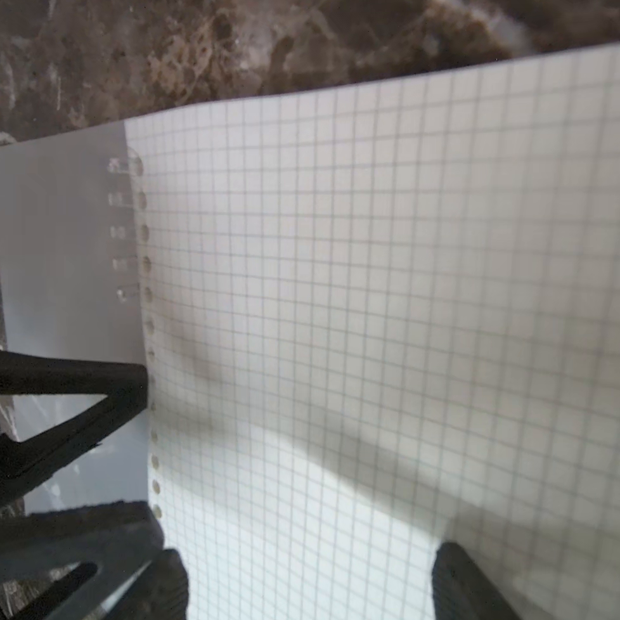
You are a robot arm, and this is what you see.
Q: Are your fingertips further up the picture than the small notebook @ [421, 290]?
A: No
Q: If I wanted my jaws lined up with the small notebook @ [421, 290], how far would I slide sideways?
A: Right 1.0 inches
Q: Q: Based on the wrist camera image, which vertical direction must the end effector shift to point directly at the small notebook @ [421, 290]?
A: Up
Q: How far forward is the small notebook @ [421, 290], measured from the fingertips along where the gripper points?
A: Around 1.0 inches
